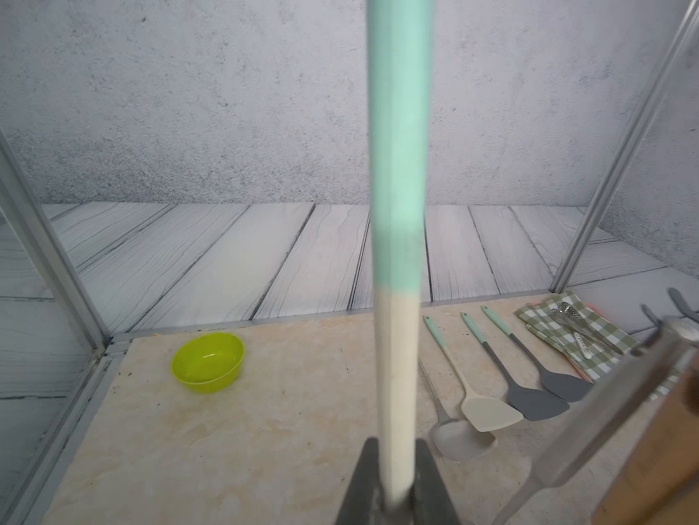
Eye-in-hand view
- For my depth test, please say which of point <517, 454> and point <359, 153> is the farther object.
= point <359, 153>
- Tell me the distance from the viewpoint to point <131, 488>. Measure in cm. Just the number.
= 40.9
- Measure the straight-line distance from point <131, 488> to point <317, 160>. Measure in cm. Just the number.
= 57.0
- From the viewpoint of this shot, is point <317, 160> under 40 cm away? Yes or no?
= no
- Depth reading at point <626, 379> in cm? Just the number.
= 12.3
- How far from the camera would you say point <296, 429> is in cm? Just the number.
= 46.8
